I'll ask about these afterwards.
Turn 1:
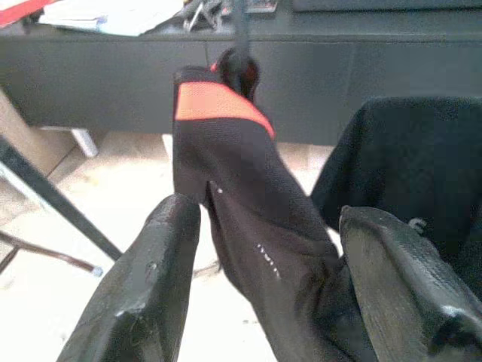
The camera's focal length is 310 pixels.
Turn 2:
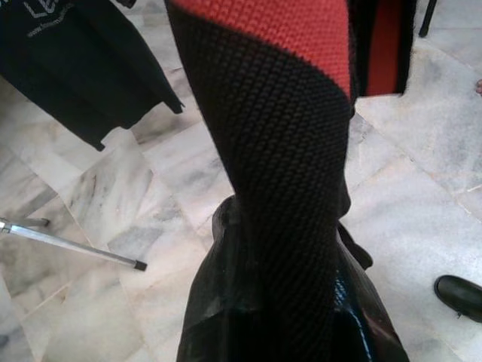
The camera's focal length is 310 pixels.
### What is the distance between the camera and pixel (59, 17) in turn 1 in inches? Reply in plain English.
It's about 32.8 inches away.

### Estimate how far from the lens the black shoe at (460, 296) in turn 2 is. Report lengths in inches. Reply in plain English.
I'd estimate 25.1 inches.

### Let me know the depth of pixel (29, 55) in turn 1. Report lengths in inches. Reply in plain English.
Looks like 36.3 inches.

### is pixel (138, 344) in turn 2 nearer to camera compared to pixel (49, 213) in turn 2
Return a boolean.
True

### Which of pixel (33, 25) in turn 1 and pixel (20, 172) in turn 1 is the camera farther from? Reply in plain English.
Pixel (33, 25) in turn 1 sits farther back.

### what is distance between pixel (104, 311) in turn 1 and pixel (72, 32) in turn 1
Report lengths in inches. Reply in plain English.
My estimate is 40.4 inches.

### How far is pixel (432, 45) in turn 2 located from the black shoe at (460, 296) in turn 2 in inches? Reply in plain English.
My estimate is 29.1 inches.

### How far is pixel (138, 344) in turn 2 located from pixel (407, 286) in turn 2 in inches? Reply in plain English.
Looks like 27.4 inches.

